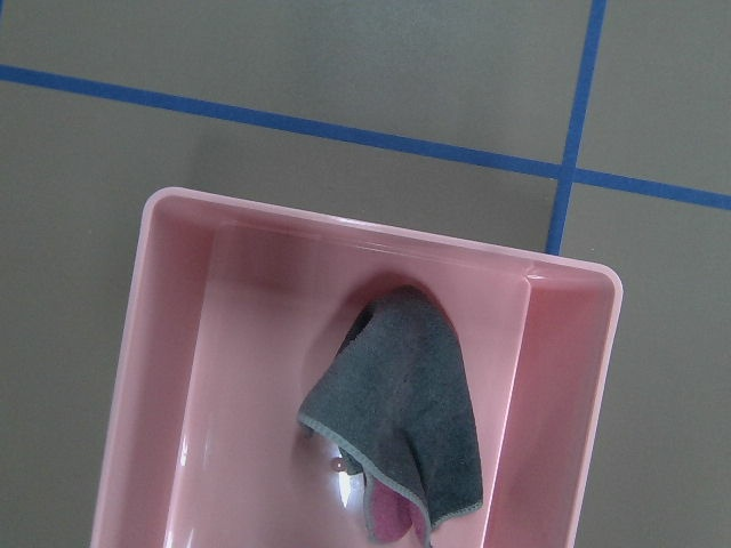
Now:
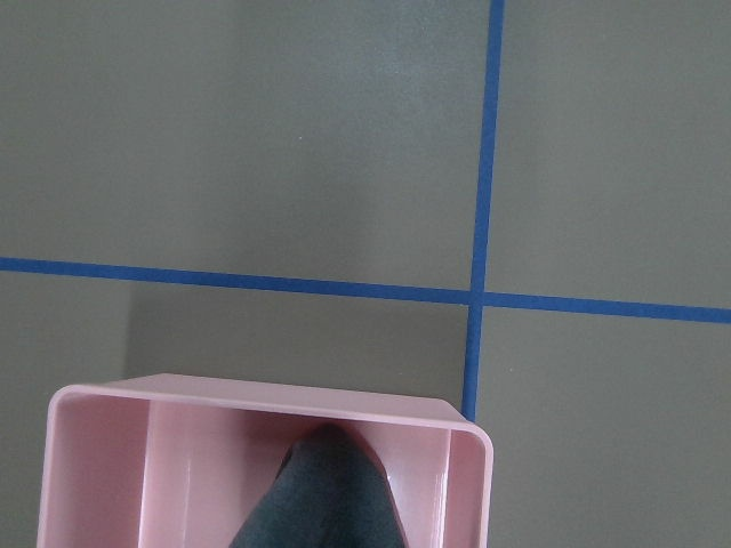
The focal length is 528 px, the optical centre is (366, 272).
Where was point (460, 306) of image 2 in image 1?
[550, 180]
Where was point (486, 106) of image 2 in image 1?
out of view
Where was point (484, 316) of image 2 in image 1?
[573, 193]
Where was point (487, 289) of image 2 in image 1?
[578, 165]
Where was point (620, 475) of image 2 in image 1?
[683, 361]
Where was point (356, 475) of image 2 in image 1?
[437, 337]
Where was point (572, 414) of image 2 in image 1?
[646, 299]
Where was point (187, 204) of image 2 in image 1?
[269, 37]
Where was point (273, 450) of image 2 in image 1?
[342, 311]
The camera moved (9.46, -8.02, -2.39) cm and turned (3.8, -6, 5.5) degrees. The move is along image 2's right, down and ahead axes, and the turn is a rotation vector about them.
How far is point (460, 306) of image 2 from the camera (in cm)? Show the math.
Same point in image 1: (550, 180)
Lens distortion: small
With the camera's turn undone = (550, 180) rotated by (-3.8, 6, -5.5) degrees = (604, 192)
Parallax in x = 604 - 460 = 144 px
Pixels from centre = 604 - 366 = 238 px
Depth = (focal length · move right - pixels from centre · move ahead) / parallax = (528 · 9.46 - 238 · (-2.39)) / 144 = (4994.88 - (-568.82)) / 144 = 5563.7 / 144 = 38.6 cm
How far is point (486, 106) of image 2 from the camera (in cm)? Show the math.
Same point in image 1: out of view, so can't triangulate
Estimated depth ≈ 38.9 cm
